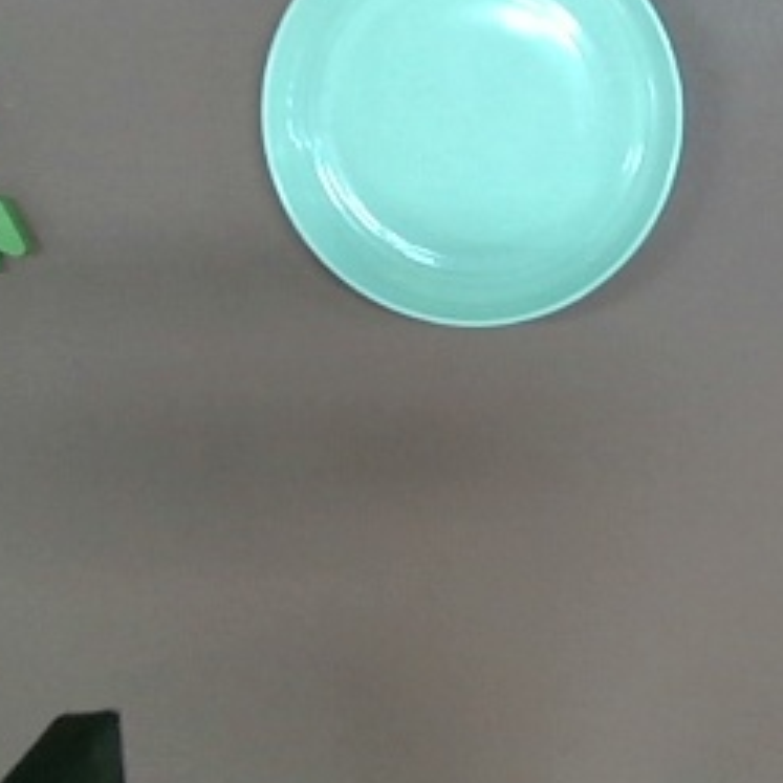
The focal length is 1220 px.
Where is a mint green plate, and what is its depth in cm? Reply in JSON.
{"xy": [470, 77], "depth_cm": 59.0}
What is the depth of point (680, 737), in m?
0.654
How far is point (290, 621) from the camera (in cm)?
64.6
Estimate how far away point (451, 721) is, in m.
0.654
